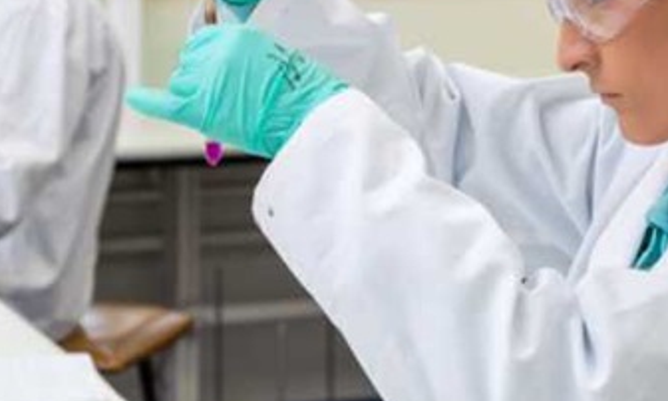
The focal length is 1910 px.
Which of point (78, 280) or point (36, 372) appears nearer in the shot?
point (36, 372)

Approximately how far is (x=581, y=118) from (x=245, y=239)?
8.50 ft

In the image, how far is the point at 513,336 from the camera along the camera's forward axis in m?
1.24

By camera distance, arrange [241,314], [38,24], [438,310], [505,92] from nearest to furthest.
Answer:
[438,310] → [505,92] → [38,24] → [241,314]

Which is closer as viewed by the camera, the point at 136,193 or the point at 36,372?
the point at 36,372

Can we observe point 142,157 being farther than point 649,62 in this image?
Yes

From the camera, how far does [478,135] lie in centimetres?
184

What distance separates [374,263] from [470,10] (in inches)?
126

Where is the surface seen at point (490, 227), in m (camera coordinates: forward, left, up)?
(1.30, -0.11, -0.02)

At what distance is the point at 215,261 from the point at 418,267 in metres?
3.11

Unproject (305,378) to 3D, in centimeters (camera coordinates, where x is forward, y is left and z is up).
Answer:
(448, 7, -42)

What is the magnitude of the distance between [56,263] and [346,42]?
4.41 ft

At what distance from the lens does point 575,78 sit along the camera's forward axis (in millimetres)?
1845

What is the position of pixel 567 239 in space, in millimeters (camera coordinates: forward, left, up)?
(1834, -224, -37)

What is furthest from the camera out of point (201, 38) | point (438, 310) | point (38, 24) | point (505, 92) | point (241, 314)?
point (241, 314)

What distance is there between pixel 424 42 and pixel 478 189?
2580mm

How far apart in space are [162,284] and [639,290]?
10.2 ft

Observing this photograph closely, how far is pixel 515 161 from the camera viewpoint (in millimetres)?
1839

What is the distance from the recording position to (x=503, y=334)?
4.05ft

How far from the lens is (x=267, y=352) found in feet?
14.6

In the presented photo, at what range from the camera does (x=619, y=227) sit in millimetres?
1609

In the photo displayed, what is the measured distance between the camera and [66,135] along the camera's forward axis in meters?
2.99

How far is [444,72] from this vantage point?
1.89m
